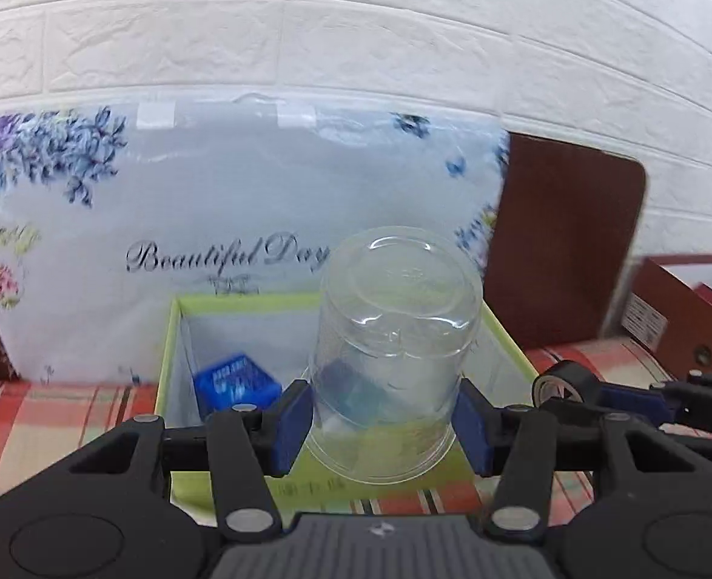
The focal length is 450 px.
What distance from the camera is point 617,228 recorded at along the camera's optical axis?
1.476 ft

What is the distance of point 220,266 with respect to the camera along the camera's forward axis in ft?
1.190

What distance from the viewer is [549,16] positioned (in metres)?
0.333

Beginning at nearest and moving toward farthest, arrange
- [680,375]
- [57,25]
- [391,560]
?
[391,560] → [57,25] → [680,375]

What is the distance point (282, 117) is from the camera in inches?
12.45

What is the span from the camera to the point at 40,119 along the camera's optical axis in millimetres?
268

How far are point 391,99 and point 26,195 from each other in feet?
1.021

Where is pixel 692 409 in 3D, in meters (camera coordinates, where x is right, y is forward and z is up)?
(0.161, 0.168, -0.060)

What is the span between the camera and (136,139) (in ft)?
0.962

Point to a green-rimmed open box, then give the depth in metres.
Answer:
(170, 348), 0.312 metres

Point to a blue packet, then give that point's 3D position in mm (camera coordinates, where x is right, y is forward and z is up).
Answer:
(236, 382), at (-93, 336, -72)

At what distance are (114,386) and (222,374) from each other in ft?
0.461

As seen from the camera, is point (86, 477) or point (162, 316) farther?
point (162, 316)

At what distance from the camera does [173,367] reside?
31.2 centimetres

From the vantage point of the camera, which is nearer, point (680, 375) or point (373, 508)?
point (373, 508)

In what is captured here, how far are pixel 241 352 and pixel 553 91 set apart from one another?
385mm

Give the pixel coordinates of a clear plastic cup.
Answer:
(394,348)

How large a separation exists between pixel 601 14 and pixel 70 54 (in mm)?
483

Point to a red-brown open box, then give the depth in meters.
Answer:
[709, 318], 0.400 meters

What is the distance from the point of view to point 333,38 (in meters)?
0.313

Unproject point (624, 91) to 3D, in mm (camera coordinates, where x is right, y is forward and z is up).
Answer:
(287, 388, 213)
